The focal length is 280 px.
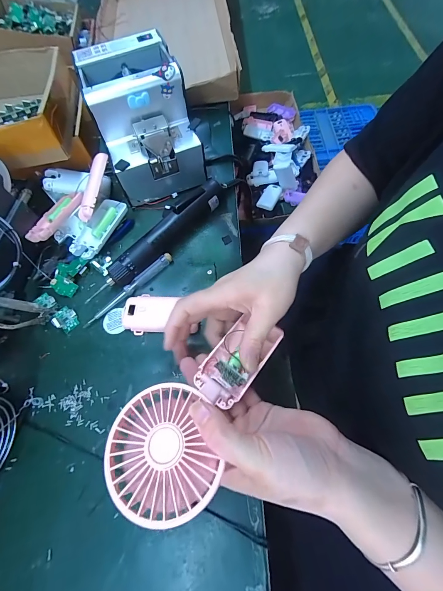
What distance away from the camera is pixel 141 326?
34.7 cm

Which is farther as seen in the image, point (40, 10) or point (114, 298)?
point (40, 10)

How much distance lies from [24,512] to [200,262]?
0.318m

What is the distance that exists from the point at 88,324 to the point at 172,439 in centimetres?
20.0

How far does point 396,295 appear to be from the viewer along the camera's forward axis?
230 mm

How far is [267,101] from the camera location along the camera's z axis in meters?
0.931

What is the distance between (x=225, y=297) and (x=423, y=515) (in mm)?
205

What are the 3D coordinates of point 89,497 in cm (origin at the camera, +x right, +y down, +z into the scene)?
(-13.2, 19.5, 30.4)

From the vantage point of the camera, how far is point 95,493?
1.000 ft

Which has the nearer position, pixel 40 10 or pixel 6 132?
pixel 6 132

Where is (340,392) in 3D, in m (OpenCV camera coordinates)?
(0.124, 0.098, 0.321)

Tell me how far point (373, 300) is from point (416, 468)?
118mm

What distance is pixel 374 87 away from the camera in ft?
4.930

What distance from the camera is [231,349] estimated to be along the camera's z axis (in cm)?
29.6

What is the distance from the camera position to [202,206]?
0.386m

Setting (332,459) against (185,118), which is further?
(185,118)

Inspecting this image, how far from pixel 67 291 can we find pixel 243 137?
0.723 meters

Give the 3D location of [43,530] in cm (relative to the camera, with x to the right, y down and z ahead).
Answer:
(-17.3, 22.1, 29.8)

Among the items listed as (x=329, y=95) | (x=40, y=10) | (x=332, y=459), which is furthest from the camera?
(x=329, y=95)

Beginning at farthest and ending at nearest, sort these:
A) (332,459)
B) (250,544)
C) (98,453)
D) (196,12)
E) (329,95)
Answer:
(329,95)
(196,12)
(98,453)
(250,544)
(332,459)

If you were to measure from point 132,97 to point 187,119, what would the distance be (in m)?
0.081

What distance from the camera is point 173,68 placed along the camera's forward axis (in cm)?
31.6

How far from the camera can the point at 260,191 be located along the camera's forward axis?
760 millimetres
